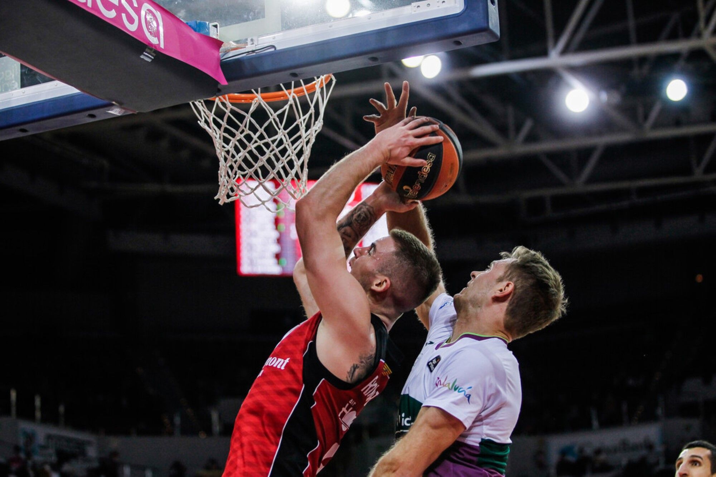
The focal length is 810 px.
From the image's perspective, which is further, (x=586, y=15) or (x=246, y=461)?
(x=586, y=15)

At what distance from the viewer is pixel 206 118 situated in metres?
3.77

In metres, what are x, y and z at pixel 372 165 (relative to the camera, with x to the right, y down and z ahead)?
(0.05, -0.25, 2.74)

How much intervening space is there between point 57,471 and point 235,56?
8923 mm

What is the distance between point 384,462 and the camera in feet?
7.98

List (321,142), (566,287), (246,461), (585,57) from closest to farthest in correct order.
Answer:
(246,461) → (585,57) → (321,142) → (566,287)

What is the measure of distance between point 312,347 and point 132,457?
35.7ft

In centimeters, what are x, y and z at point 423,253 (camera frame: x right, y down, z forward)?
(24, 5, 295)

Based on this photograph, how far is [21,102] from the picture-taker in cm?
307

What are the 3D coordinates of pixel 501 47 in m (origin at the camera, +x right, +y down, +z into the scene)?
(1.82, -2.43, 10.28)

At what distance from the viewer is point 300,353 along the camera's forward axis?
2.77 m

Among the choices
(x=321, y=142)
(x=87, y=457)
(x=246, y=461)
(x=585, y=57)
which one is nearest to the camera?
(x=246, y=461)

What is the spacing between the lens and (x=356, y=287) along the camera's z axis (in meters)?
2.63

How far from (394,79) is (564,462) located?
619cm

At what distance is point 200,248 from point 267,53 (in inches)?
516

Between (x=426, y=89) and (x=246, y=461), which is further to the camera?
(x=426, y=89)

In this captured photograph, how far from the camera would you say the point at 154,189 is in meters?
13.9

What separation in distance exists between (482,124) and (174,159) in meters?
5.63

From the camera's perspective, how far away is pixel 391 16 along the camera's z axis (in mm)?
2787

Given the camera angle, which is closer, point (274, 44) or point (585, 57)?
point (274, 44)

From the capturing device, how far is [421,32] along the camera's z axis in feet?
8.87

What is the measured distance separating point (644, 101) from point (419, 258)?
32.2 ft

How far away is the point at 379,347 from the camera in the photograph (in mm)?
2723
